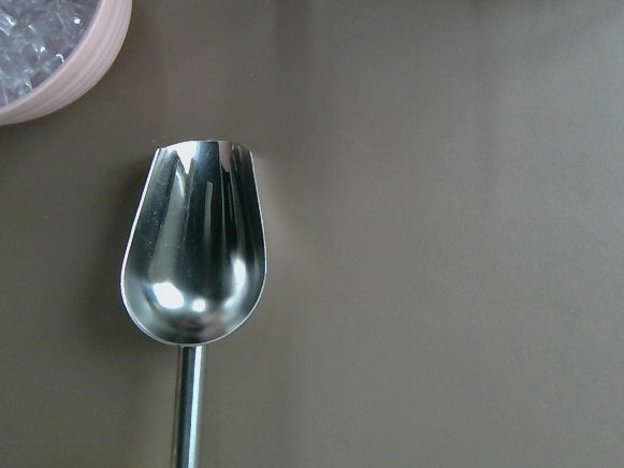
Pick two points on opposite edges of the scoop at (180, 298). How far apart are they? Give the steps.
Actual size: about 8.7 cm
Endpoints: (121, 283), (247, 316)
Size in the image = sqrt((247 - 121)^2 + (316 - 283)^2) = 130 px
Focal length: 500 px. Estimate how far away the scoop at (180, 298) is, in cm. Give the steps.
Distance = focal length * actual size / size in the image = 500 * 8.7 / 130 = 33.5 cm
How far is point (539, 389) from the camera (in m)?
0.359
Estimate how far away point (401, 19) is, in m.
0.374
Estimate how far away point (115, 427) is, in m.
0.366
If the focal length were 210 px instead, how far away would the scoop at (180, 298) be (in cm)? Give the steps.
Distance = focal length * actual size / size in the image = 210 * 8.7 / 130 = 14.1 cm
